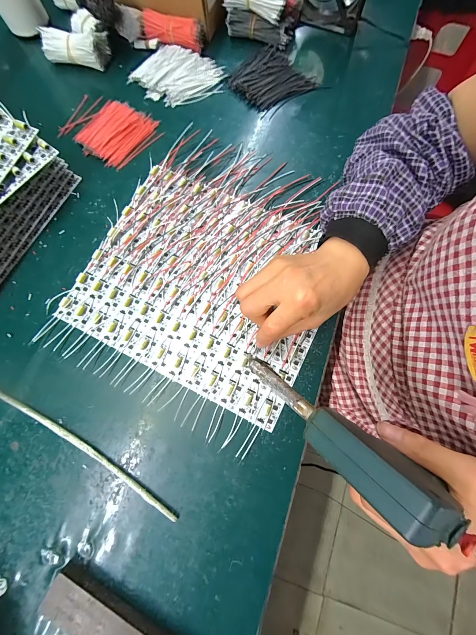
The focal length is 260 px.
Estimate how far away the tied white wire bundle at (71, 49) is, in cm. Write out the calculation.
Edges: (41, 45), (111, 53)
Real size: about 10.7 cm
Size in pixels = sqrt((111 - 41)^2 + (53 - 45)^2) = 70 px
Distance = focal length * real size / size in pixels = 260 * 10.7 / 70 = 39.7 cm
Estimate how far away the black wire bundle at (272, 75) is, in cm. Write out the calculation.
Edges: (262, 48), (311, 91)
Real size: about 9.8 cm
Size in pixels = sqrt((311 - 262)^2 + (91 - 48)^2) = 65 px
Distance = focal length * real size / size in pixels = 260 * 9.8 / 65 = 39.2 cm
